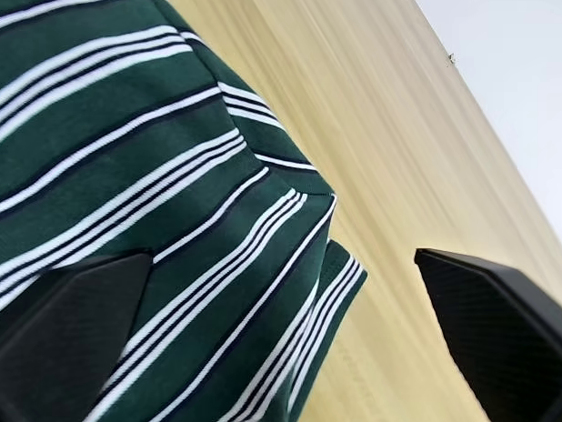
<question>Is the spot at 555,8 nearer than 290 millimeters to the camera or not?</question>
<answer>No.</answer>
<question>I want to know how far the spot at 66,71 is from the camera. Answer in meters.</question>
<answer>~0.098 meters.</answer>
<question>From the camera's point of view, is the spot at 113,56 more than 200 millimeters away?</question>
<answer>No.</answer>
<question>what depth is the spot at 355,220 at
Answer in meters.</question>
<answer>~0.169 meters.</answer>
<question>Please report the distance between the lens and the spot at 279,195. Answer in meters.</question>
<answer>~0.138 meters.</answer>
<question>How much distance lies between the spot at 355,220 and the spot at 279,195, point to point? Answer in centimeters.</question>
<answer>~5.8 centimeters.</answer>
